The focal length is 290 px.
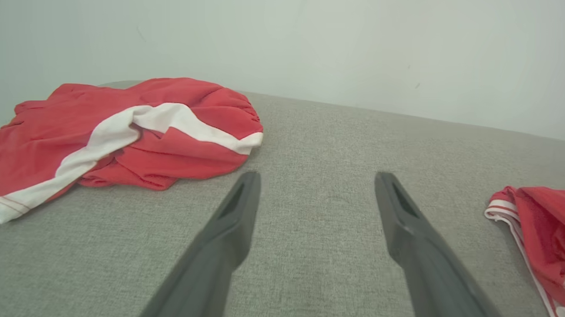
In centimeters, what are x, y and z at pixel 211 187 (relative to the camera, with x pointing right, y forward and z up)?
(-6.1, 25.0, -2.5)

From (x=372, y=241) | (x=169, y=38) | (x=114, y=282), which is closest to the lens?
(x=114, y=282)

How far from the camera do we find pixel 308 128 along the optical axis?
0.352 meters

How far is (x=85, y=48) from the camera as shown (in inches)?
24.34

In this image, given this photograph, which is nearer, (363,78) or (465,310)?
(465,310)

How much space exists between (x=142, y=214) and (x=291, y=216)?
11.5 centimetres

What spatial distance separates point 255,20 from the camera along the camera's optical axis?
1.853 feet

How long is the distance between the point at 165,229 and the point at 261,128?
12.9cm

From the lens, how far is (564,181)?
0.307 metres

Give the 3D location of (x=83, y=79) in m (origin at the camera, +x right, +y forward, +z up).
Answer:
(-0.434, 0.653, 0.173)

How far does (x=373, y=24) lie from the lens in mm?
548

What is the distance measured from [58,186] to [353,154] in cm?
26.4

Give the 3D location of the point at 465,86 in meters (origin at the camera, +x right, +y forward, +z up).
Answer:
(0.397, 0.589, 0.159)

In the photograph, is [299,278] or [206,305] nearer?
[206,305]

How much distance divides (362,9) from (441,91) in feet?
0.810

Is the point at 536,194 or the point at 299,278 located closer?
the point at 299,278

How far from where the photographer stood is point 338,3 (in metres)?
0.537

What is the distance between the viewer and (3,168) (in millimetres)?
259

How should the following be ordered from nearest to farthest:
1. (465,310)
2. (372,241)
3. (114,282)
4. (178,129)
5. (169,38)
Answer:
(465,310) → (114,282) → (372,241) → (178,129) → (169,38)

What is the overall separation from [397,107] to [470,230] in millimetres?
447

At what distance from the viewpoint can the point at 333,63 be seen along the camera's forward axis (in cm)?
59.2

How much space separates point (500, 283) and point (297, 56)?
0.519 m

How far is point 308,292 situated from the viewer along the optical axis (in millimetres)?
182
